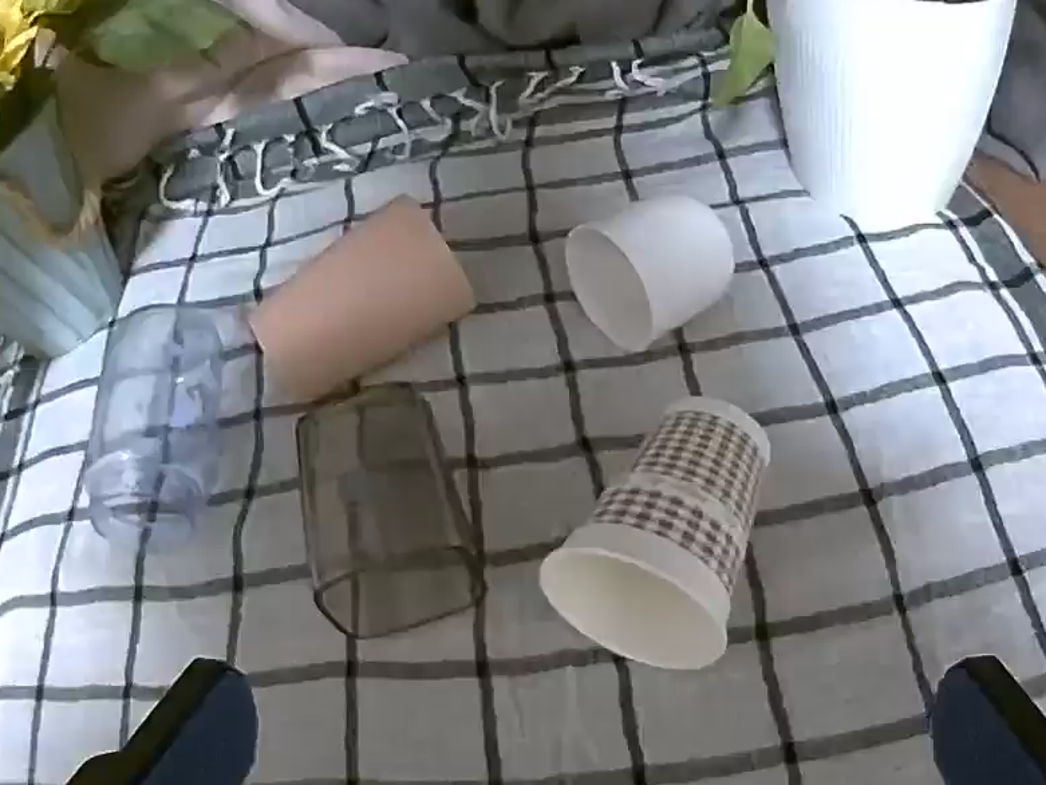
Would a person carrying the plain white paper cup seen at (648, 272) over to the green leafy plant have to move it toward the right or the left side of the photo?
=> Right
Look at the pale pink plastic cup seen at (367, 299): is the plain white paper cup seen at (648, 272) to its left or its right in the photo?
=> Right
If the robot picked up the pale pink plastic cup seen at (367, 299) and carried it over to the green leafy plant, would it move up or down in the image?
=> Up
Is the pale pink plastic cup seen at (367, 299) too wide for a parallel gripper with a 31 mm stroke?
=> Yes
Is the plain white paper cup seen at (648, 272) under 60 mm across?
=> No
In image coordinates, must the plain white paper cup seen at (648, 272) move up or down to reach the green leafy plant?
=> Up
